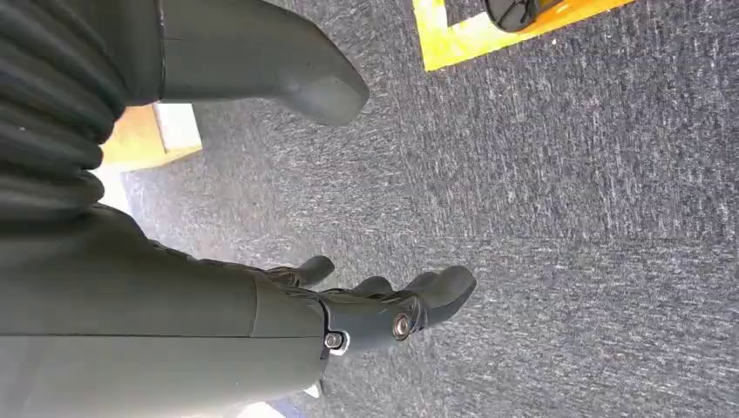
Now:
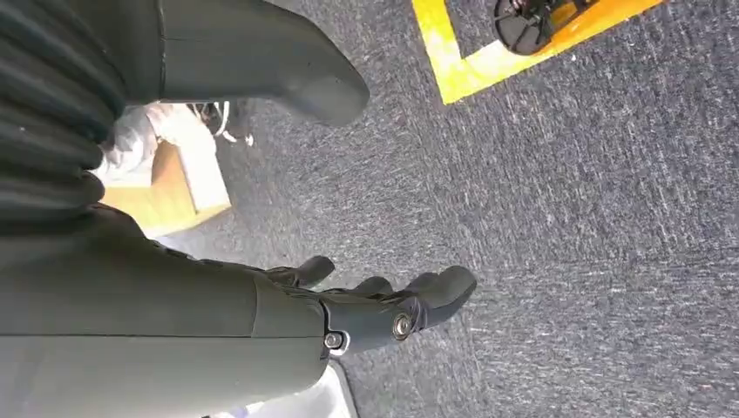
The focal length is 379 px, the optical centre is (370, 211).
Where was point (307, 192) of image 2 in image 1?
[281, 143]
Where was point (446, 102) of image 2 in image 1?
[428, 69]
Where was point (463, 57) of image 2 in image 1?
[449, 24]
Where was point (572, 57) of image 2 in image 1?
[553, 41]
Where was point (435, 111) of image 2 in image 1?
[416, 76]
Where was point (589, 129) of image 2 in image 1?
[558, 114]
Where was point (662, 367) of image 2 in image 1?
[587, 336]
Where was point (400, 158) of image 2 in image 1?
[377, 119]
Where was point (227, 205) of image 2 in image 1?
[199, 147]
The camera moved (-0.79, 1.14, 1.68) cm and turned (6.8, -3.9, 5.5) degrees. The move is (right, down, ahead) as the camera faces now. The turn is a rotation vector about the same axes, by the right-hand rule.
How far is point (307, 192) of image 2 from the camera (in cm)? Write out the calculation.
In image 1: (281, 143)
Lens distortion: small
With the camera's turn undone = (281, 143) rotated by (-6.8, 3.9, -5.5) degrees = (305, 197)
Disparity in y = 197 - 192 = 5 px, too small to triangulate
Depth by eye: about 108.1 cm
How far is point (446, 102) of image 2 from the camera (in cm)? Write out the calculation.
In image 1: (428, 69)
Lens distortion: small
With the camera's turn undone = (428, 69) rotated by (-6.8, 3.9, -5.5) degrees = (441, 111)
Disparity in y = 111 - 102 = 9 px, too small to triangulate
Depth by eye: about 68.8 cm
